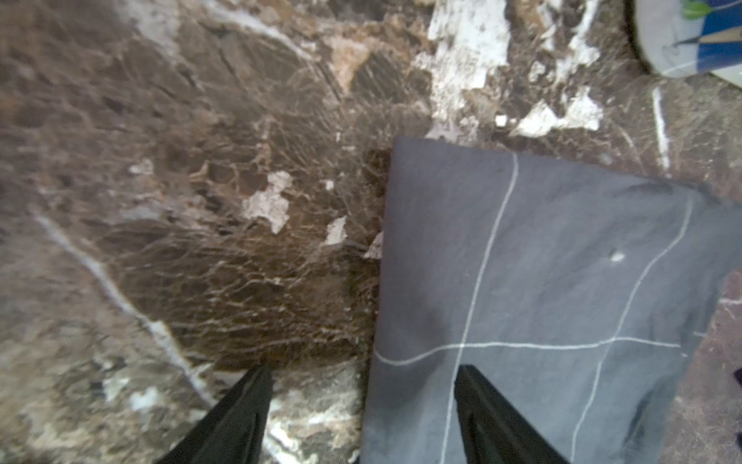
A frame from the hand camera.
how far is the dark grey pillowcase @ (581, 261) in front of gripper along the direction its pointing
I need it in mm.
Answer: 39 millimeters
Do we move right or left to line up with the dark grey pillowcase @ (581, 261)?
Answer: right
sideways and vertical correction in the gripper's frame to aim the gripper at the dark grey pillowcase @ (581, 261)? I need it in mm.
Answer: right: 101 millimeters, up: 22 millimeters
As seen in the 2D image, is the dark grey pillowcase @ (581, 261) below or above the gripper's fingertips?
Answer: above
